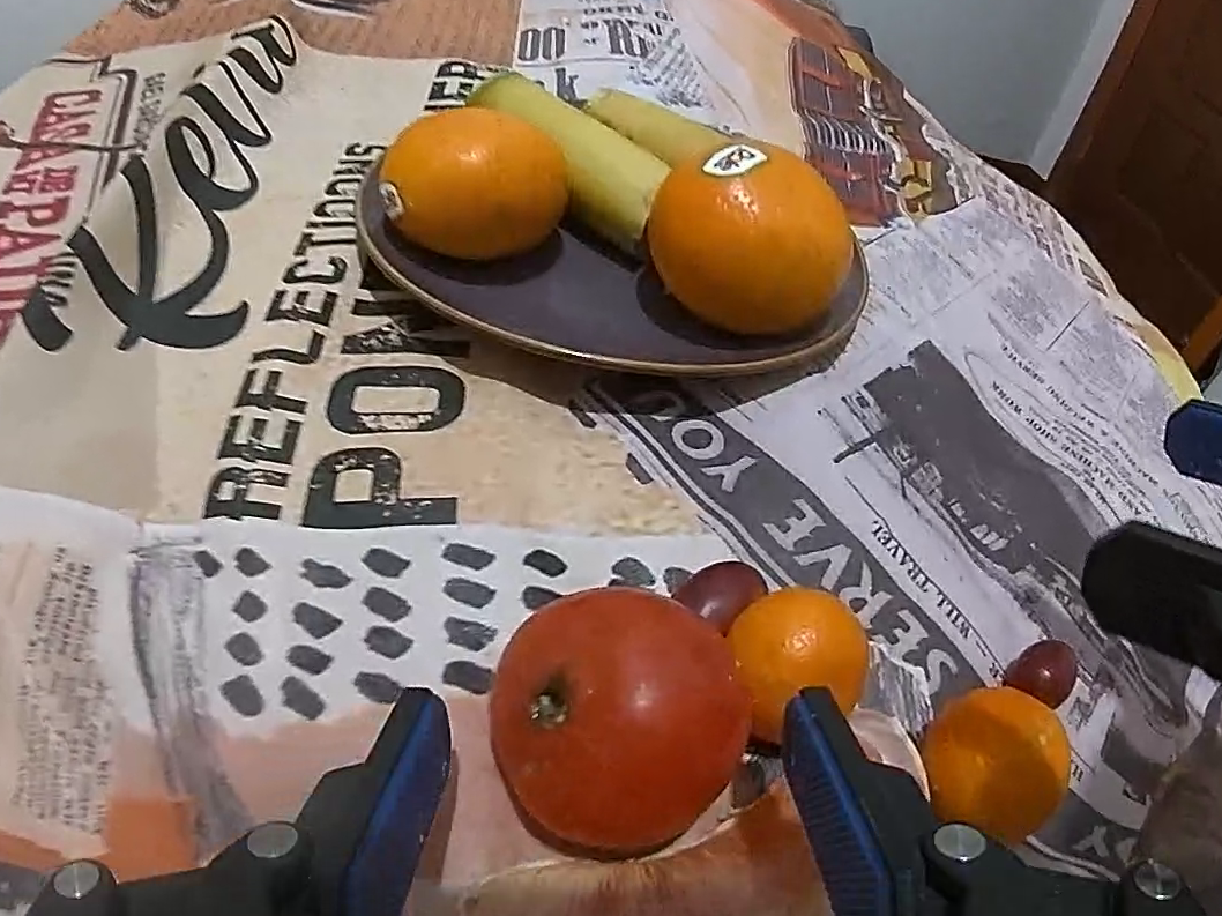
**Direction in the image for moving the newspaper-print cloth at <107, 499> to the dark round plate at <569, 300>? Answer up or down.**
up

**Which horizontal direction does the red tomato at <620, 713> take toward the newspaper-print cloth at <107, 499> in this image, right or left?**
left

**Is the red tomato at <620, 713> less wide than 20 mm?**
No.

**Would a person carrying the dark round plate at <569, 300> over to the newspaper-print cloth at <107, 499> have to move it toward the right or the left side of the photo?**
left

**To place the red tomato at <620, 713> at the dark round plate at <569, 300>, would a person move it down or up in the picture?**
up

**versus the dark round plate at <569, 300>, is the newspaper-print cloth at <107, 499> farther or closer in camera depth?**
closer

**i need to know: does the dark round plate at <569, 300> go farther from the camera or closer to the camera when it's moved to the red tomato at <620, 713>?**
closer

